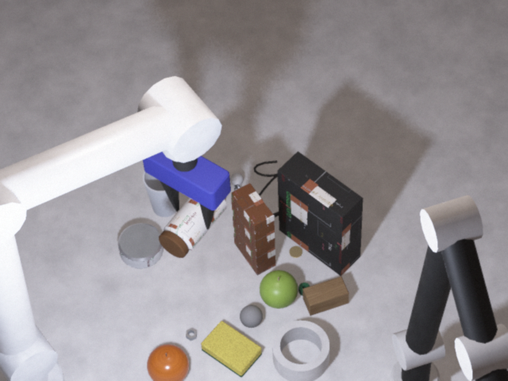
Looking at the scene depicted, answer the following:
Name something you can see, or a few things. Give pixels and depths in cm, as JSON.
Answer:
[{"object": "jar", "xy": [186, 228], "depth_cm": 307.3}]

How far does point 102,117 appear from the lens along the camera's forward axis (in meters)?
3.512

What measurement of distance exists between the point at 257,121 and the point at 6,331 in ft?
2.615

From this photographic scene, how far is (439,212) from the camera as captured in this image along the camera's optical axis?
8.414 ft

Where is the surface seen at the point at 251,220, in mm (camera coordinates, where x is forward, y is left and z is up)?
(3158, 5, -54)

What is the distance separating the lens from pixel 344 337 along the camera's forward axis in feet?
10.577

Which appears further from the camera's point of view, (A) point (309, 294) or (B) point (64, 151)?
(A) point (309, 294)

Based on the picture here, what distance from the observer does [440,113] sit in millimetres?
3495

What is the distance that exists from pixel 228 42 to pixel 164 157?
69.7 centimetres

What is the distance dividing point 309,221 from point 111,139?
1.952ft

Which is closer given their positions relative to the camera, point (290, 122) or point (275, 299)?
point (275, 299)

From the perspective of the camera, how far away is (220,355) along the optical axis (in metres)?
3.181

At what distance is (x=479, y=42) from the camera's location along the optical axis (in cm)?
358.9

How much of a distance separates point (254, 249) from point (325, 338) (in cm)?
21.3

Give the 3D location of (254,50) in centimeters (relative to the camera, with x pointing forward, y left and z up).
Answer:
(359.5, -0.1, 28.8)

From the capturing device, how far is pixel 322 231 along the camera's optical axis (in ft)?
10.558

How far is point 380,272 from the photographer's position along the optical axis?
3.297 meters

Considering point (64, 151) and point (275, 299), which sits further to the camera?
point (275, 299)
